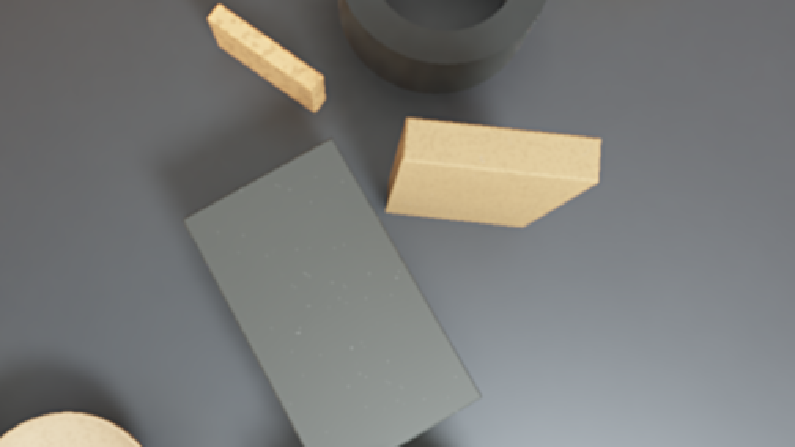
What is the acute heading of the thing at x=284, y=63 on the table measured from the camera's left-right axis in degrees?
Around 35°.
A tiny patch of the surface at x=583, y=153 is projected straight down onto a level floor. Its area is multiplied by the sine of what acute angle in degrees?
Around 90°.
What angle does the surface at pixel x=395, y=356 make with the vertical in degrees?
Around 90°.
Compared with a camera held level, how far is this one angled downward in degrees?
Around 81°.
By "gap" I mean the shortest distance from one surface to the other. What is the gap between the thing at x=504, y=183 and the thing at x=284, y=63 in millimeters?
Around 57 millimetres.
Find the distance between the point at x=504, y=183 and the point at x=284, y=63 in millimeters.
Around 139 millimetres.
